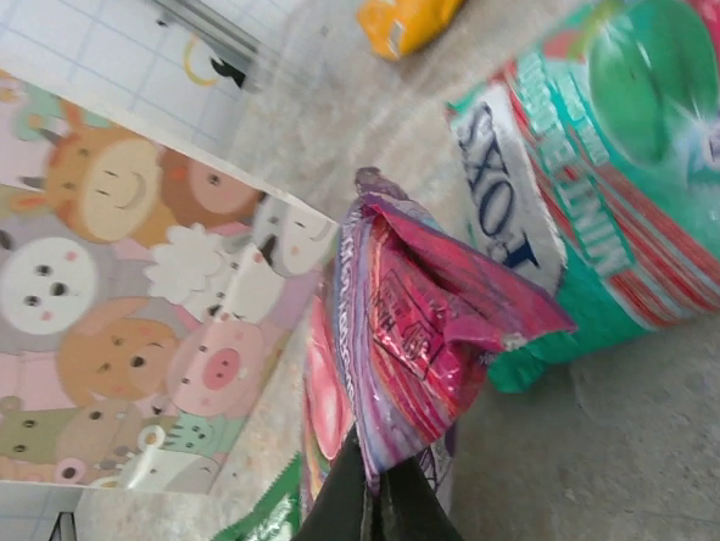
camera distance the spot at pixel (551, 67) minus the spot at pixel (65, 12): -48.3 centimeters
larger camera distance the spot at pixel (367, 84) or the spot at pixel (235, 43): the spot at pixel (235, 43)
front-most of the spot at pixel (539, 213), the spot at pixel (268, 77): the spot at pixel (539, 213)
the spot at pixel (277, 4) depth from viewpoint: 65.7 centimeters
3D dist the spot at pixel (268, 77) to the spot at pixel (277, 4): 13.0 centimeters
